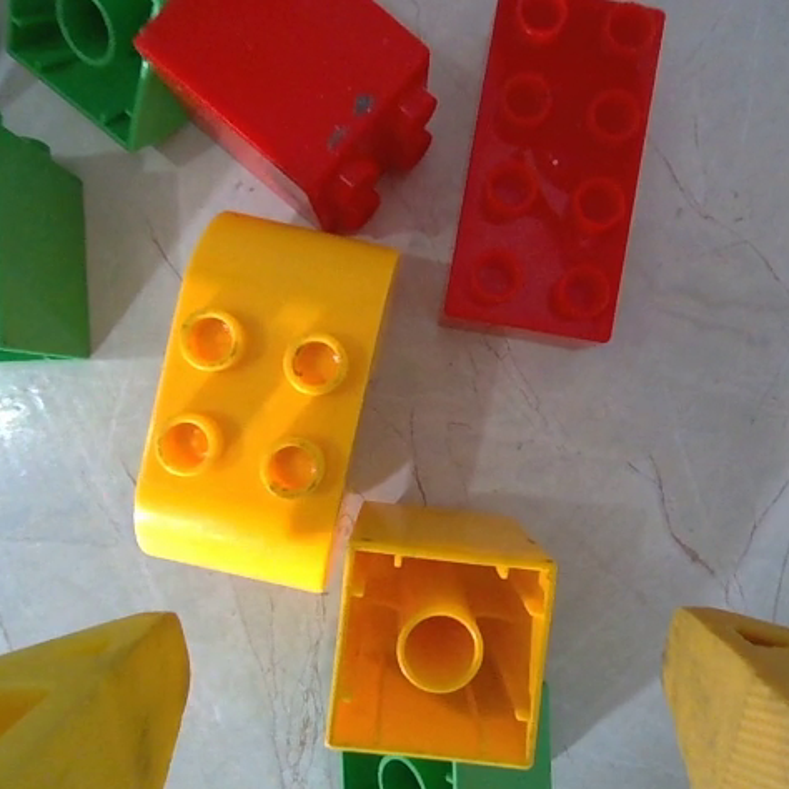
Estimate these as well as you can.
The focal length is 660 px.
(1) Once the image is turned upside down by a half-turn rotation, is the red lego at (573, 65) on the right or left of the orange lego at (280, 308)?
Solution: left
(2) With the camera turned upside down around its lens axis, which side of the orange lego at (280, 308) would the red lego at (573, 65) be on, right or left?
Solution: left
